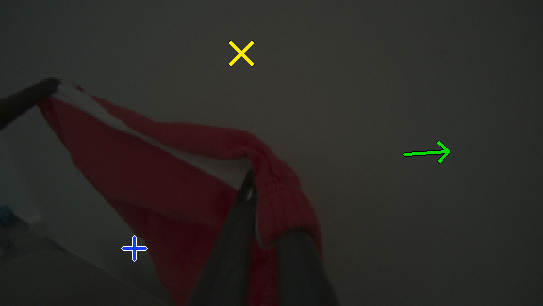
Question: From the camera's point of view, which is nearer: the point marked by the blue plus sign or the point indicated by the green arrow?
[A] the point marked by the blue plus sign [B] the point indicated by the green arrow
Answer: B

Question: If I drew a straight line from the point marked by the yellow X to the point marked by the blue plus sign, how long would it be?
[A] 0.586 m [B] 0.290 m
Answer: A

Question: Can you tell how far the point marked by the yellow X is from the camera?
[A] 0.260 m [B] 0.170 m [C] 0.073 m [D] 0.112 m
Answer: A

